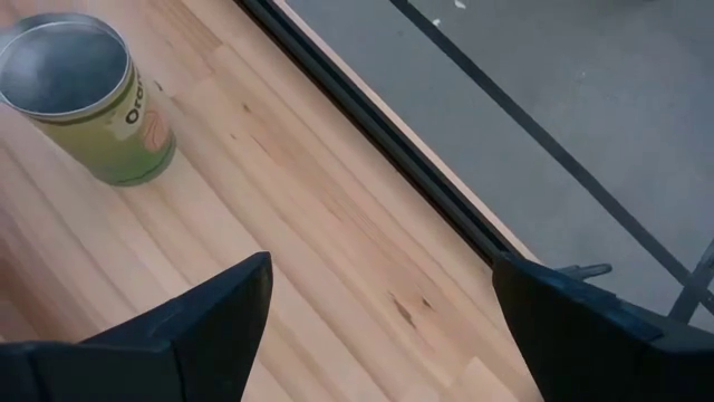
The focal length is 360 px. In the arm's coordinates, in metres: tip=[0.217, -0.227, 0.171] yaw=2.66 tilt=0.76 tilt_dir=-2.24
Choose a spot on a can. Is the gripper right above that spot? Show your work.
Can: at (73, 84)
Where the gripper would land: (326, 318)
Error right in the image ≈ -0.154 m
Error up in the image ≈ 0.110 m
Image right, in the arm's axes = (cos(yaw), sin(yaw)) = (cos(2.66), sin(2.66)) = (-0.886, 0.463)
Image up, in the arm's axes = (-sin(yaw), cos(yaw)) = (-0.463, -0.886)
Move = error right * image right + error up * image up = -0.154 * (-0.886, 0.463) + 0.110 * (-0.463, -0.886) = (0.086, -0.169) m
Goal = tip + move = (0.217, -0.227) + (0.086, -0.169) = (0.303, -0.396) m
Length of the move = sqrt(0.086^2 + (-0.169)^2) = 0.190 m
Lined up (within 0.02 m)? 0.190 >= 0.02, so no
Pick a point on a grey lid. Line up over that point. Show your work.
Grey lid: at (63, 57)
Where the gripper would land: (326, 318)
Error right in the image ≈ -0.162 m
Error up in the image ≈ 0.124 m
Image right, in the arm's axes = (cos(yaw), sin(yaw)) = (cos(2.66), sin(2.66)) = (-0.886, 0.463)
Image up, in the arm's axes = (-sin(yaw), cos(yaw)) = (-0.463, -0.886)
Move = error right * image right + error up * image up = -0.162 * (-0.886, 0.463) + 0.124 * (-0.463, -0.886) = (0.086, -0.185) m
Goal = tip + move = (0.217, -0.227) + (0.086, -0.185) = (0.303, -0.412) m
Length of the move = sqrt(0.086^2 + (-0.185)^2) = 0.204 m
Lined up to begin with (within 0.02 m)? 0.204 >= 0.02, so no
